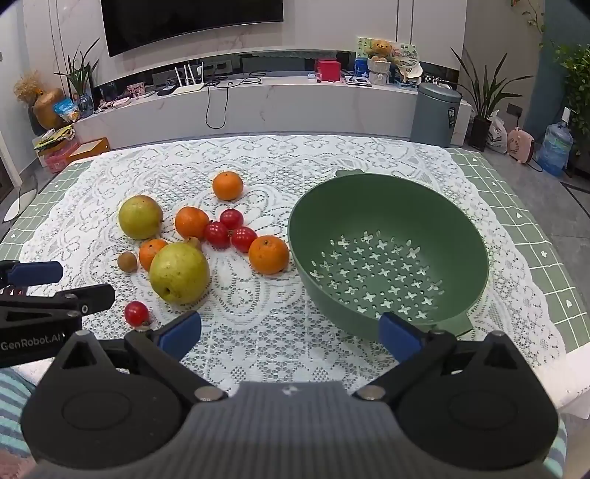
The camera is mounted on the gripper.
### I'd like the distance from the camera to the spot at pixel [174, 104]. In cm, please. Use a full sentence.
Relative to the camera, the spot at pixel [174, 104] sits at a depth of 141.5 centimetres.

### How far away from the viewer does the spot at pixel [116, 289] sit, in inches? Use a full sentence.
The spot at pixel [116, 289] has a depth from the camera of 11.7 inches.

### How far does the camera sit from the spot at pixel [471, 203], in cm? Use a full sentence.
In camera coordinates, the spot at pixel [471, 203] has a depth of 39.8 centimetres.

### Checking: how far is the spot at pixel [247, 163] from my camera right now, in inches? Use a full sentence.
The camera is separated from the spot at pixel [247, 163] by 19.3 inches.

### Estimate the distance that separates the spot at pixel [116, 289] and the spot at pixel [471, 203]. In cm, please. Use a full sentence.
A straight line from the spot at pixel [116, 289] to the spot at pixel [471, 203] would be 55.6 centimetres long.

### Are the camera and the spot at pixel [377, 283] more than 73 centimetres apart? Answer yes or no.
no

